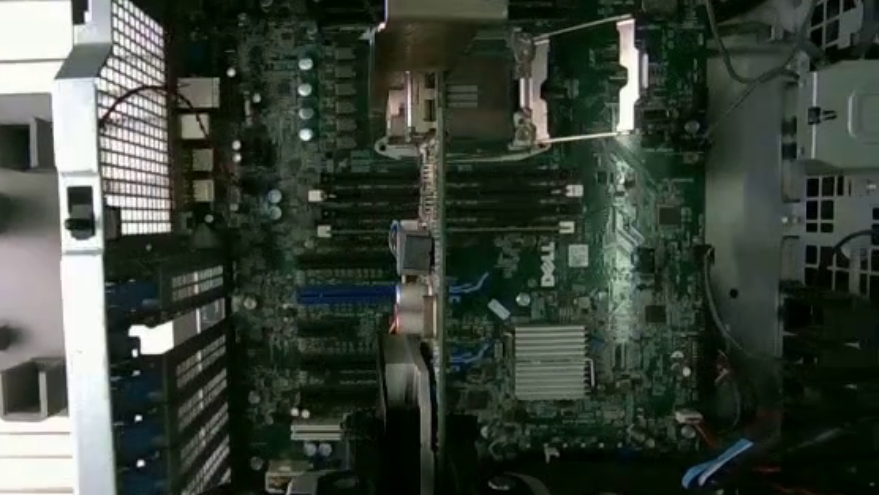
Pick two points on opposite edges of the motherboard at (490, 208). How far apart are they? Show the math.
Physical size ≈ 29.7 cm
Edges: (198, 221), (702, 199)
Apparent size = sqrt((702 - 198)^2 + (221 - 199)^2) = 504 px
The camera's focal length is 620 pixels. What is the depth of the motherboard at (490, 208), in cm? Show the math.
Depth = focal length * physical size / apparent size = 620 * 29.7 / 504 = 36.5 cm
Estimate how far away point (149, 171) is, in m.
0.310
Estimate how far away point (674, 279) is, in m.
0.367
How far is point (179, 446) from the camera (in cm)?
28.9
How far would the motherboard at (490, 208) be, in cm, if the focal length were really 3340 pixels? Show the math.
Depth = focal length * physical size / apparent size = 3340 * 29.7 / 504 = 196.8 cm
